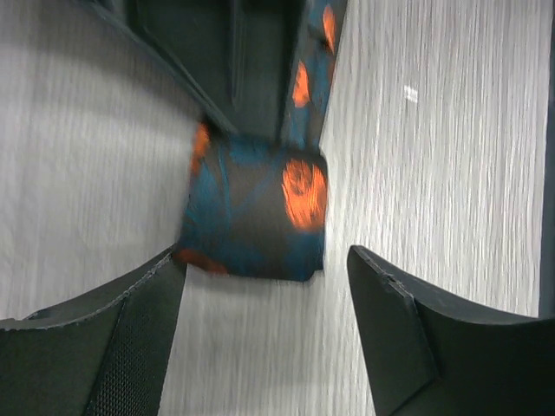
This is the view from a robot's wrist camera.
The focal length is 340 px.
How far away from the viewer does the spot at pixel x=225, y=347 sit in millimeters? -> That's 162 millimetres.
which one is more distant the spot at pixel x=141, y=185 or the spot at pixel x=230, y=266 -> The more distant is the spot at pixel x=141, y=185.
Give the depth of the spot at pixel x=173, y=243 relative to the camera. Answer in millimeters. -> It's 159 millimetres away.
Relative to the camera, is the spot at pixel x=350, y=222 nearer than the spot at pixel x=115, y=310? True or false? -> false
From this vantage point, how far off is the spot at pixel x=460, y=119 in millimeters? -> Depth: 198 millimetres.
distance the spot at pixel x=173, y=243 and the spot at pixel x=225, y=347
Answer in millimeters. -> 55 millimetres
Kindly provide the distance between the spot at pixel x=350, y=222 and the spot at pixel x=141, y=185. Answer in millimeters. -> ~105 millimetres
